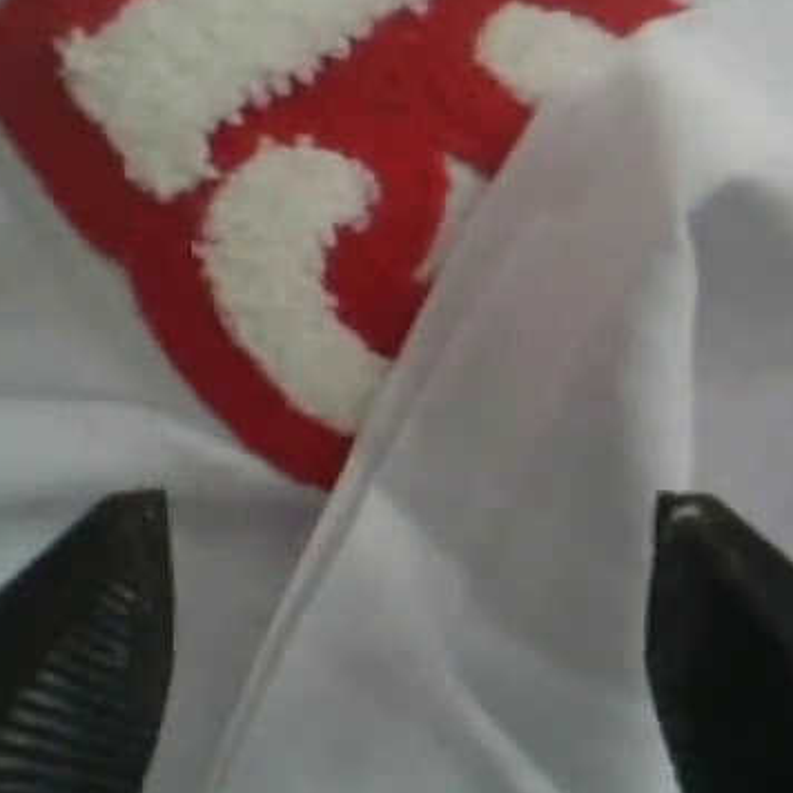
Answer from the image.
Need to align with the logo near (301, 43): what's my horizontal and vertical correction (millimetres)? Number only. Positive means right and up.

[-15, +51]

How much more forward travel do the fingers need to be level with the logo near (301, 43) (millimetres)? Number only.

41

